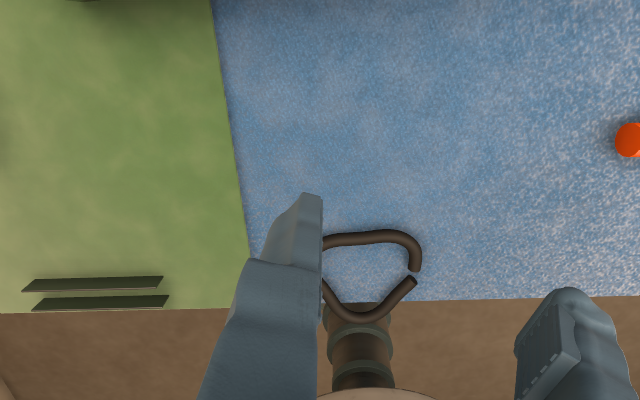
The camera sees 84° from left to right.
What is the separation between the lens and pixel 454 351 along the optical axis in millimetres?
1501

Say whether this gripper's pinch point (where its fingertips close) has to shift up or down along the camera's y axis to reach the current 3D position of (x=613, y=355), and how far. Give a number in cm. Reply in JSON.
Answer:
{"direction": "down", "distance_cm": 3.4}

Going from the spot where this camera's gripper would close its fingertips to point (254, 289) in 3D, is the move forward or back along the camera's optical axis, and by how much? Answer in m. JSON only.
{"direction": "back", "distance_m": 0.068}

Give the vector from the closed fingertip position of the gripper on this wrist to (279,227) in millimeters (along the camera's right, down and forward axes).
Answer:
(-12, -3, -22)

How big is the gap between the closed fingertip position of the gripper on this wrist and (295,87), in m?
0.24

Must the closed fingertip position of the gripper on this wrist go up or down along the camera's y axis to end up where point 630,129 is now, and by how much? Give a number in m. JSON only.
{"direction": "up", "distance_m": 0.082}

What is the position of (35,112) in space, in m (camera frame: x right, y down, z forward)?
(-0.292, -0.090, 0.363)

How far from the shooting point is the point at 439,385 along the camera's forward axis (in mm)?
1594

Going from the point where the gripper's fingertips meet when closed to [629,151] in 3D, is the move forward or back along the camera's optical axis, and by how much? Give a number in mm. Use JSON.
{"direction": "forward", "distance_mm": 201}

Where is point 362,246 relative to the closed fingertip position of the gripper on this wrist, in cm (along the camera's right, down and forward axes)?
(5.4, 4.4, 28.2)

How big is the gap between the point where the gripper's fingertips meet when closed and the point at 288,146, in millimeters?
242

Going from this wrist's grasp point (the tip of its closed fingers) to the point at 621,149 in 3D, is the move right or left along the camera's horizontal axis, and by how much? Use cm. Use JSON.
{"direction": "right", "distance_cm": 31.0}

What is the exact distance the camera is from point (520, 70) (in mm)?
342

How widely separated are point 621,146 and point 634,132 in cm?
2.0

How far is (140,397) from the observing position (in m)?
1.67

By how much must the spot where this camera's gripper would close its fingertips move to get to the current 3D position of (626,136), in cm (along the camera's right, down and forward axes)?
(31.0, -7.6, 20.4)

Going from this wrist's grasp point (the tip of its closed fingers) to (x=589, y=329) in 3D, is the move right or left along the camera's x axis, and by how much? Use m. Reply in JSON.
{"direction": "right", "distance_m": 0.092}

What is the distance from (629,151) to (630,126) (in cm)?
2.4

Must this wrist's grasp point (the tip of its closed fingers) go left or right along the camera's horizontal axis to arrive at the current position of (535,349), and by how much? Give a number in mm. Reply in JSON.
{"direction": "right", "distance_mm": 77}

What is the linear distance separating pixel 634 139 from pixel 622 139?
14 millimetres
